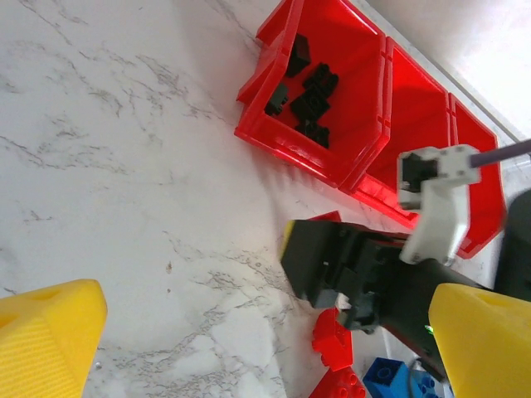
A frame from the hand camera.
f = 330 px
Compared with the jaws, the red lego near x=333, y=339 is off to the right.
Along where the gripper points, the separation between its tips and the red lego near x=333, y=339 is 10.7cm.
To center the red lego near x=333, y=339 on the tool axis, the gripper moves 5.4cm right and 16.1cm down.
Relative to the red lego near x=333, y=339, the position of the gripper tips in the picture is higher.
